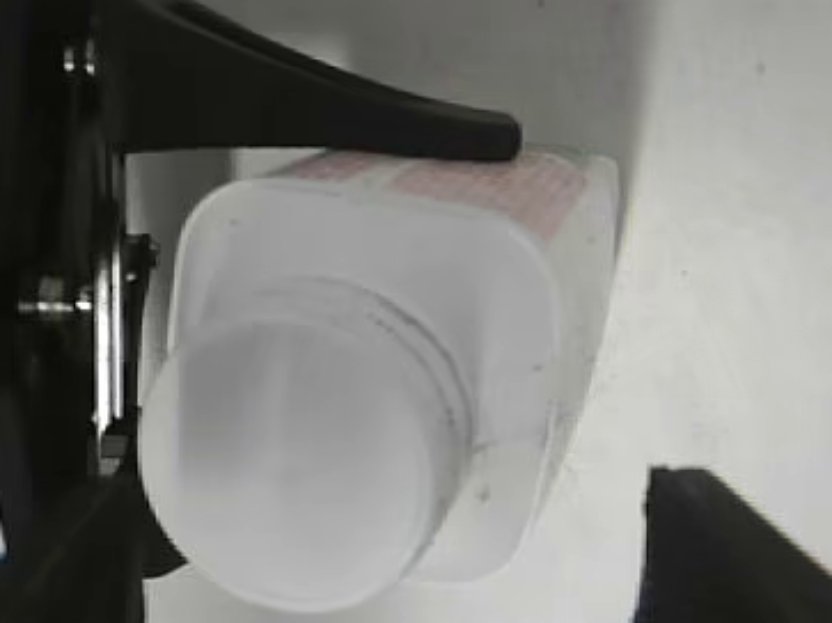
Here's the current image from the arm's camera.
Set the gripper width for the round white cap @ column 303, row 429: how wide is it (millimeters)? Tell me briefly.
=> Looks like 37 mm.
Tell me how far into the scene the round white cap @ column 303, row 429 sits, measured from the camera. (in millimeters) Tell me briefly.
=> It's about 130 mm away.
